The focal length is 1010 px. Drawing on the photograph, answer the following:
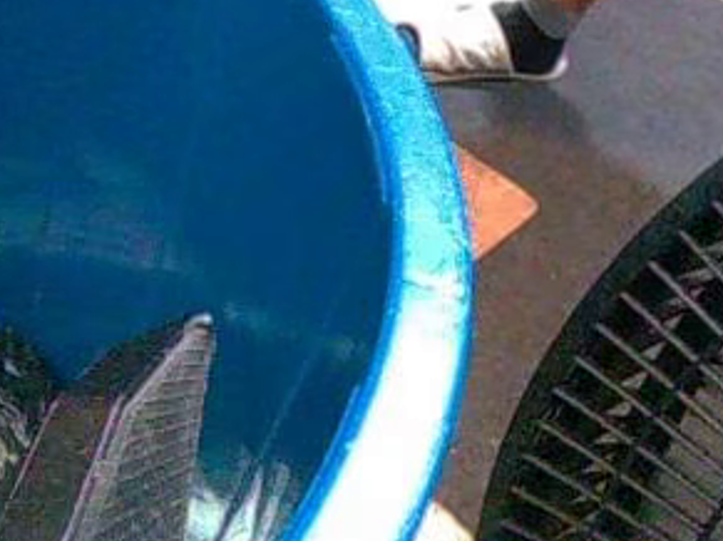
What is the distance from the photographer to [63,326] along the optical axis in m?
0.321

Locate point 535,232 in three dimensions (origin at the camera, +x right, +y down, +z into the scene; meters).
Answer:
(0.177, -0.040, 1.013)

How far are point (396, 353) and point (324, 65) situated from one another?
7.9 cm

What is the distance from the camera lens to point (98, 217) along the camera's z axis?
292 millimetres

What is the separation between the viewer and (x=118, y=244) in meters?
0.292

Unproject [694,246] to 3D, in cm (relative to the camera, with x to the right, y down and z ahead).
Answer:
(7.7, -0.6, 22.8)

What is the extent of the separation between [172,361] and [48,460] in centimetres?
2.1

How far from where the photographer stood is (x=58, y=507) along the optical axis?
0.078m

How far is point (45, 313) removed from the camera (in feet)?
1.061

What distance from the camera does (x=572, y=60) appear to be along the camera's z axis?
1282mm

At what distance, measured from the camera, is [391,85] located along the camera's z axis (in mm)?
184

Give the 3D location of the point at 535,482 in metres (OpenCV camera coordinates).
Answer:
(0.047, 0.056, 0.270)

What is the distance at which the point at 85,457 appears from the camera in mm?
82

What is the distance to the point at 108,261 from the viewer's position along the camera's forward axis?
0.297 metres
